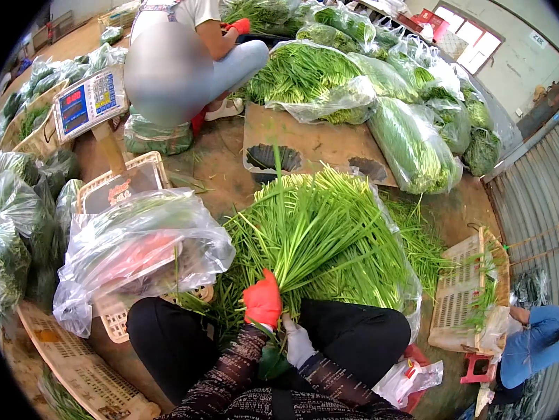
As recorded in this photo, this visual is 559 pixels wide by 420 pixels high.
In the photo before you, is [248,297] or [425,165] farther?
[425,165]

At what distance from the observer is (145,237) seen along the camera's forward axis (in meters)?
0.31

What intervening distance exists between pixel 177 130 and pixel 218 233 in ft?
2.14

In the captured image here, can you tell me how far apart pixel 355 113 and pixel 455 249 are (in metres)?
0.92

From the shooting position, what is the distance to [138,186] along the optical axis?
53.3 cm

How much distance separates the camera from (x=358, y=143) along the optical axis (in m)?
1.01

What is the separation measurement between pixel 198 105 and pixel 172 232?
22.75 inches

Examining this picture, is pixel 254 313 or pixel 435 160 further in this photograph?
pixel 435 160

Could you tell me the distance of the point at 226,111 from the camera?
101.3 cm

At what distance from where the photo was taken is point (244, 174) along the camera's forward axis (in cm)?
91.8

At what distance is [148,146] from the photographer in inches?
32.36

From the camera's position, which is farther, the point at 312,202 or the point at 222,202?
the point at 222,202

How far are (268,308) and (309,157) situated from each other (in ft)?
2.18

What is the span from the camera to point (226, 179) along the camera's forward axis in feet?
2.96

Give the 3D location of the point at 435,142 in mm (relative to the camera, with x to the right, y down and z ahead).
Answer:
(778, -349, 828)

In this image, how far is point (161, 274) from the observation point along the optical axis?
18.96 inches

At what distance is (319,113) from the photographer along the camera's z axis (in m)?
0.91

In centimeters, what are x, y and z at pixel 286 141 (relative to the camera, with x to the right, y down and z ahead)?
(2.8, -29.8, 90.1)

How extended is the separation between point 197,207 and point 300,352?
38.1 centimetres

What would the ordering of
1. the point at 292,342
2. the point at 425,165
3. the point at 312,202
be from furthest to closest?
the point at 425,165
the point at 312,202
the point at 292,342

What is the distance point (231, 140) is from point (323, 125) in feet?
1.51

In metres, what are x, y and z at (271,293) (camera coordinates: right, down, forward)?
(-0.018, 0.180, 0.438)

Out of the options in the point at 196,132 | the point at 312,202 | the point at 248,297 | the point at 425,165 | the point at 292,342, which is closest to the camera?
the point at 292,342
